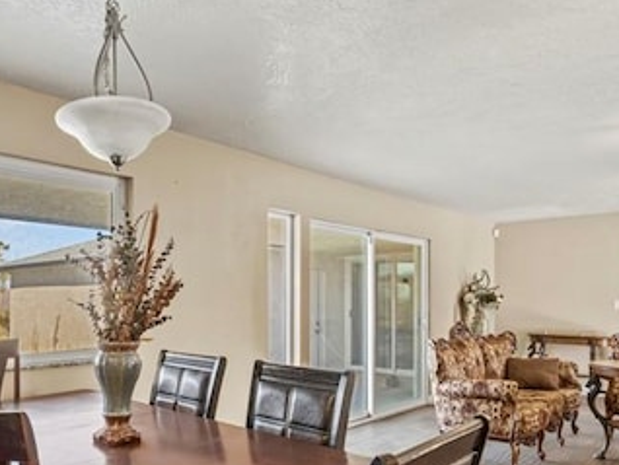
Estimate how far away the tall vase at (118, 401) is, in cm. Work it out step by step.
Edge pixels: (118, 342), (117, 447)
Physical span ≈ 37.4 cm
Span in the image = √((118 - 117)² + (447 - 342)²) = 105 px
Focal length ≈ 550 px
Depth = focal length · physical span / span in the image = 550 · 37.4 / 105 = 195.9 cm
